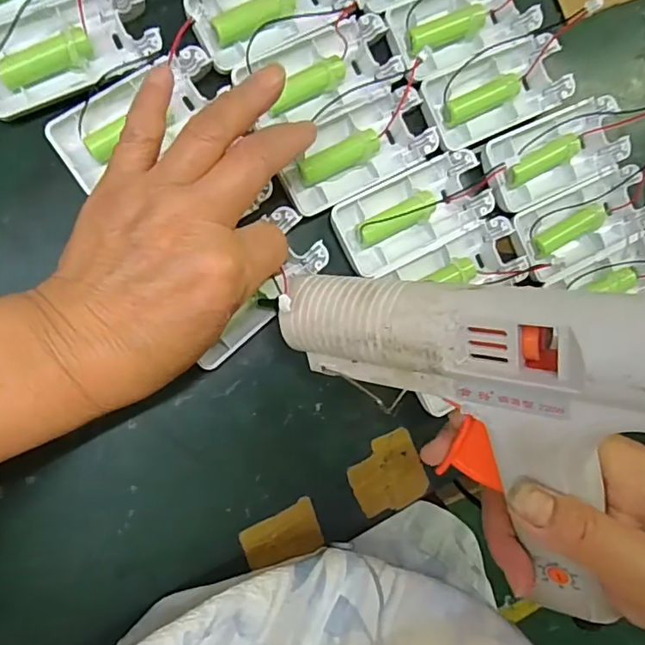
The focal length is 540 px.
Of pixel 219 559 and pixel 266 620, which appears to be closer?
pixel 266 620

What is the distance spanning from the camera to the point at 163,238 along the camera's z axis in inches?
8.45

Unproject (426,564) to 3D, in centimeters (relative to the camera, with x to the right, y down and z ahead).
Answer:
(6.7, 15.7, 34.6)

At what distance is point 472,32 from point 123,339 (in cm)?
27.4

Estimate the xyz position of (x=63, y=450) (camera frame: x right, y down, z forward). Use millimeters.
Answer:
(-140, 69, 285)

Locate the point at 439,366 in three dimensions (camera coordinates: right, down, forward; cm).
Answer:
(4.8, 1.8, 22.3)

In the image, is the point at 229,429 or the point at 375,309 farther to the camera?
the point at 229,429

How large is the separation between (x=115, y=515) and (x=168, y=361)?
12.3 centimetres

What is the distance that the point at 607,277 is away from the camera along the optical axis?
34.3 cm

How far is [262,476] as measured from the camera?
30.9 cm

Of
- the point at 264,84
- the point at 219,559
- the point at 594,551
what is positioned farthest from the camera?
the point at 219,559

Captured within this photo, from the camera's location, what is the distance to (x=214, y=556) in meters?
0.297

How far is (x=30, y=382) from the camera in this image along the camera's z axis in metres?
0.197

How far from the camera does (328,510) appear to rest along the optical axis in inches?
12.25

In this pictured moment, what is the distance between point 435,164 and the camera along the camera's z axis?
0.326 m

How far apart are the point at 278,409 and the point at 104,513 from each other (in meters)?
0.112

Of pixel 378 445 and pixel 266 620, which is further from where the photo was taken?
pixel 378 445

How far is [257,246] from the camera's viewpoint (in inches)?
9.25

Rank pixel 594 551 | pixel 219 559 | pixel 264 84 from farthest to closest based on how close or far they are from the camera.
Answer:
pixel 219 559, pixel 264 84, pixel 594 551

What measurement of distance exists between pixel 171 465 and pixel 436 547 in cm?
20.5

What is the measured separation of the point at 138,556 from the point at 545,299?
0.808 ft

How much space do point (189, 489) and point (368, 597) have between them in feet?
0.372

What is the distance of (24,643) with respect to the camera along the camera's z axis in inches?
11.01
